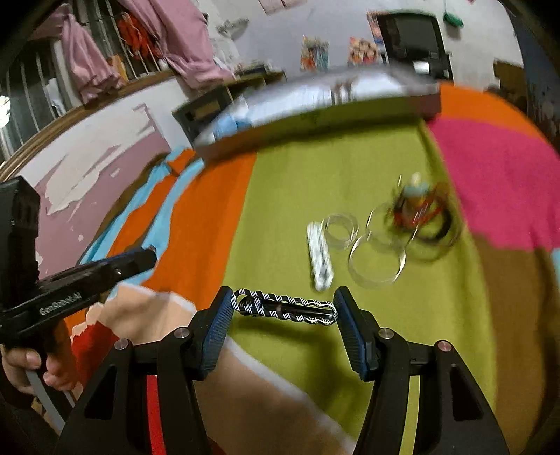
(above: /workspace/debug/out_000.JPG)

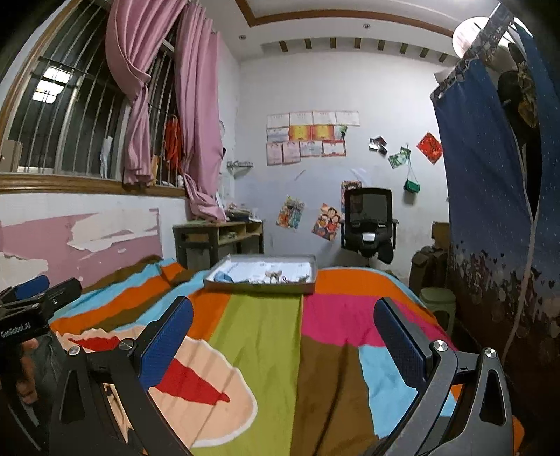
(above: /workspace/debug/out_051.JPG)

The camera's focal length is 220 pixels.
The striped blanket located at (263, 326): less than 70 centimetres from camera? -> yes
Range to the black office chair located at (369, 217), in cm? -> 184.2 centimetres
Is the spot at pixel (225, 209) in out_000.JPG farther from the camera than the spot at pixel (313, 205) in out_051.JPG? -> no
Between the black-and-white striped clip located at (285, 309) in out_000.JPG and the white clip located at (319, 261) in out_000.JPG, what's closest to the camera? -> the black-and-white striped clip
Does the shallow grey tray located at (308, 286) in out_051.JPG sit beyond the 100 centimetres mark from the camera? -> no
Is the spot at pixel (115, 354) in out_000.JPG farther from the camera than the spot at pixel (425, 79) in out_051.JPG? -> no
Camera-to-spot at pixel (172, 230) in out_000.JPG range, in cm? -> 30.7 centimetres
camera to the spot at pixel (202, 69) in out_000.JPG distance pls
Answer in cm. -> 96.1 centimetres
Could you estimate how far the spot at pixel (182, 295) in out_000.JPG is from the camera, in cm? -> 19.5 centimetres
